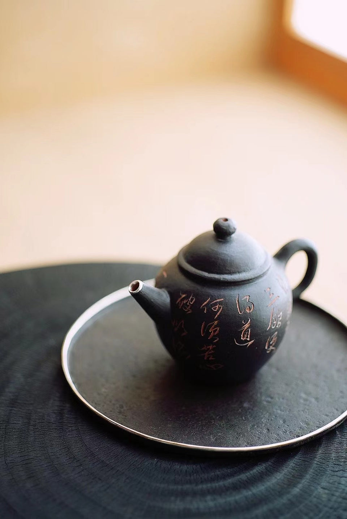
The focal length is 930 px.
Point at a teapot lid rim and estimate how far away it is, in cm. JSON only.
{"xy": [225, 276], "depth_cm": 60.6}
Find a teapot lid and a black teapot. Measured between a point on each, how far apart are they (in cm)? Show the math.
Teapot lid: pixel (224, 254), depth ≈ 61.0 cm
Black teapot: pixel (224, 302), depth ≈ 60.3 cm
Gap across the image ≈ 3.1 cm
Depth gap = 61.0 - 60.3 = 0.7 cm
Straight-line distance = √(gap across the image² + depth gap²) = √(3.1² + 0.7²) = 3.2 cm
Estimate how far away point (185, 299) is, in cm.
61.1
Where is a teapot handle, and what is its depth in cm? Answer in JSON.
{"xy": [310, 258], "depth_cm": 66.5}
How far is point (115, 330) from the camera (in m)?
0.712
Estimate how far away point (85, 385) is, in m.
0.647
